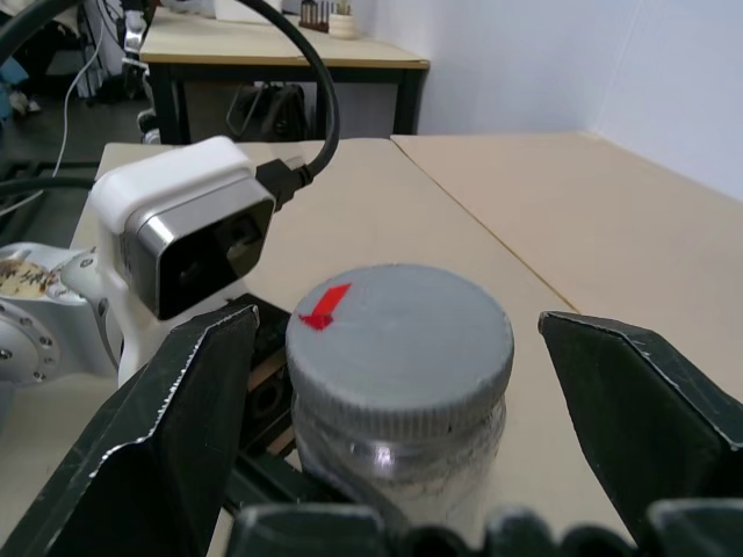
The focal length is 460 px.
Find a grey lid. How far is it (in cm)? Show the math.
Position in the image: (411, 360)
Edges: (287, 352), (512, 352)
Apparent size = 512 − 287 = 225 px
Physical size ≈ 4.3 cm
Distance = focal length × physical size ÷ apparent size = 460 × 4.3 ÷ 225 = 8.8 cm
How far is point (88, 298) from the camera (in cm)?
18.7
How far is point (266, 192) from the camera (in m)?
0.141
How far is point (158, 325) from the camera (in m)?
0.148
